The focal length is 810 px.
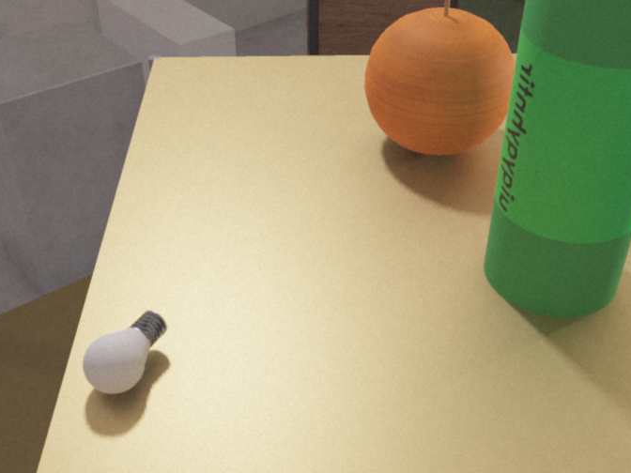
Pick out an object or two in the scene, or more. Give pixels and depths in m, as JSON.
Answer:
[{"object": "bulb", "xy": [122, 354], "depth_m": 0.298}]

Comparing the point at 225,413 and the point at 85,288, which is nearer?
the point at 225,413

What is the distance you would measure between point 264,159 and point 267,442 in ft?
0.63

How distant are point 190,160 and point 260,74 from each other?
0.11 metres

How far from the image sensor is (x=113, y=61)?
2.19 meters

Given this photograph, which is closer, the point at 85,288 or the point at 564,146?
the point at 564,146

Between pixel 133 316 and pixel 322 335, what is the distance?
8.0 centimetres

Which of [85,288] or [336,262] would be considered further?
[85,288]

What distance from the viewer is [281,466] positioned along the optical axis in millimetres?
283

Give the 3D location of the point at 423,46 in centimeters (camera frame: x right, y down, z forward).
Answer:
(5.3, -9.4, 40.1)

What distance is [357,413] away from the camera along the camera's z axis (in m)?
0.30

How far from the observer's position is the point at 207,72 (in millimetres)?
529

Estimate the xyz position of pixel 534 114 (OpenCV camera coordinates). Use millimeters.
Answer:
(81, -45, 299)

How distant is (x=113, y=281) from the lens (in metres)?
0.36

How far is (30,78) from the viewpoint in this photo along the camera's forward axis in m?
2.10

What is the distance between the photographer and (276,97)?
50.2 centimetres

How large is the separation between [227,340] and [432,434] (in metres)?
0.09

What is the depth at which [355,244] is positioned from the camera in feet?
1.26
